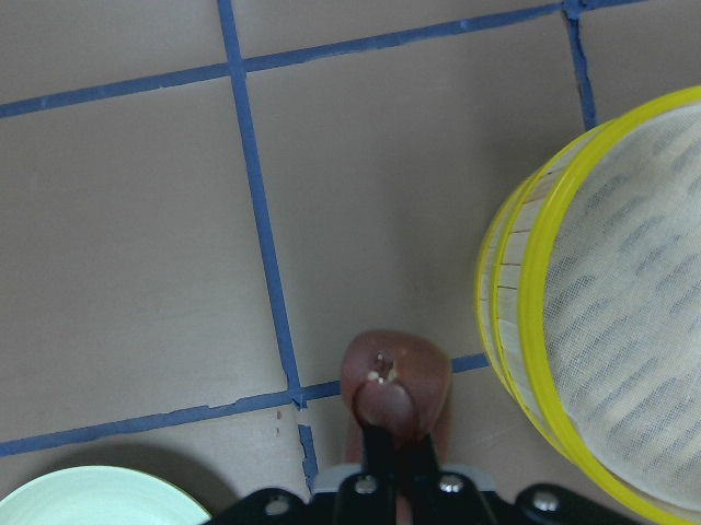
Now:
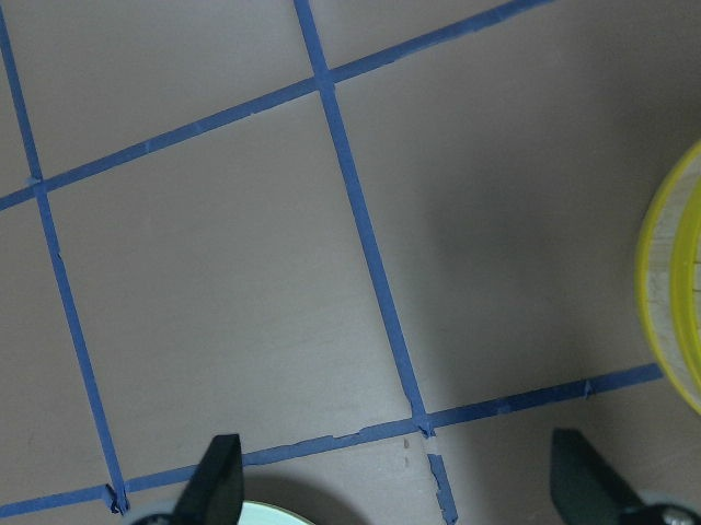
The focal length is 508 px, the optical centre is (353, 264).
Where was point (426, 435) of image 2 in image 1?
[298, 407]
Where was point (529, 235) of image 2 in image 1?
[406, 234]
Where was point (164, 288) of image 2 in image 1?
[46, 248]
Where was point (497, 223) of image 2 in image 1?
[380, 220]
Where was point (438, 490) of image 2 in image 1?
[304, 458]
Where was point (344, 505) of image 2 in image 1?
[213, 473]
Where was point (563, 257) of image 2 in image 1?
[432, 255]
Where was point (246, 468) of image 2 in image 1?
[115, 436]
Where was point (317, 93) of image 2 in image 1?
[228, 78]
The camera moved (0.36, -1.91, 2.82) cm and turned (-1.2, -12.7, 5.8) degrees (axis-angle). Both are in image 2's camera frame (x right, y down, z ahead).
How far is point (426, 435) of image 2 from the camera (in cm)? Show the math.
Match in image 1: (298, 407)
Lens distortion: small
Corrected for the turn = (298, 407) rotated by (1.2, 12.7, -5.8) degrees = (425, 395)
Parallax in y = 395 − 435 = -40 px
Pixels from centre = 395 − 264 = 131 px
Depth = (focal length × move down − pixels from centre × move ahead) ÷ parallax = (508 × (-1.91) − 131 × 2.82) ÷ (-40) = (-970.28 − 369.42) ÷ (-40) = -1339.7 ÷ (-40) = 33.5 cm
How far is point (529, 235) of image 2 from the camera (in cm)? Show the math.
Match in image 1: (406, 234)
Lens distortion: small
Corrected for the turn = (406, 234) rotated by (1.2, 12.7, -5.8) degrees = (520, 210)
Parallax in y = 210 − 235 = -25 px
Pixels from centre = 210 − 264 = -54 px
Depth = (focal length × move down − pixels from centre × move ahead) ÷ parallax = (508 × (-1.91) − (-54) × 2.82) ÷ (-25) = (-970.28 − (-152.28)) ÷ (-25) = -818 ÷ (-25) = 32.7 cm
